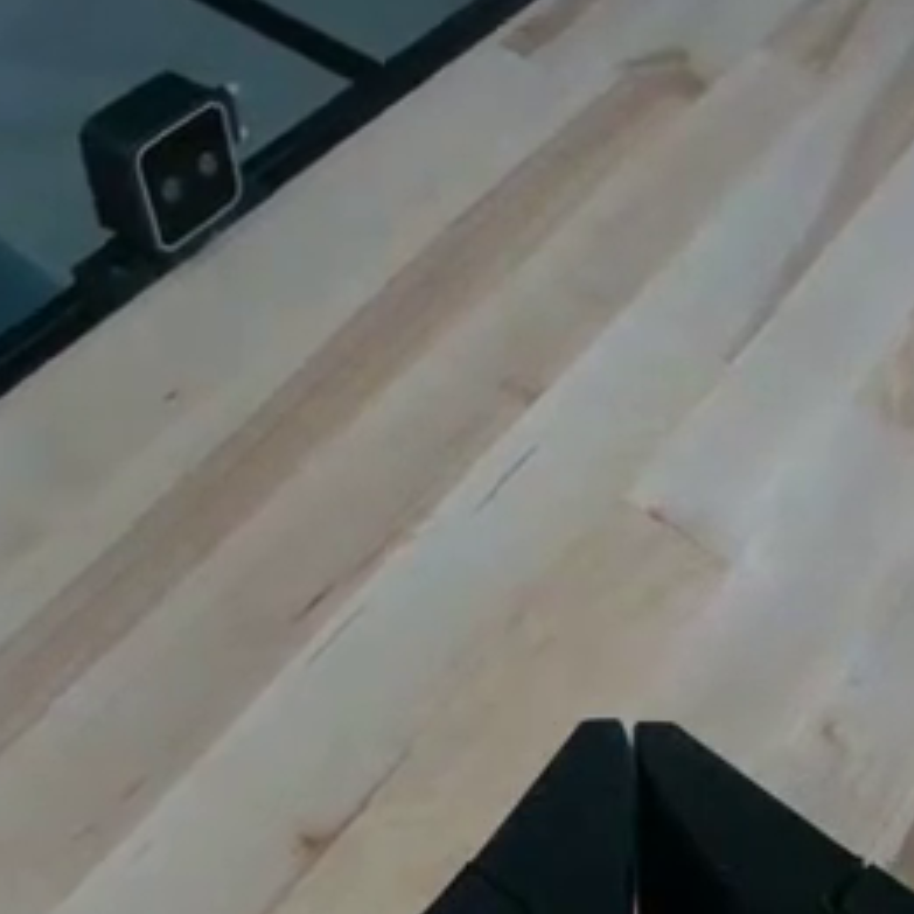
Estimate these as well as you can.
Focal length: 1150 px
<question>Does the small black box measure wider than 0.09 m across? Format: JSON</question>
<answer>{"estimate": false}</answer>
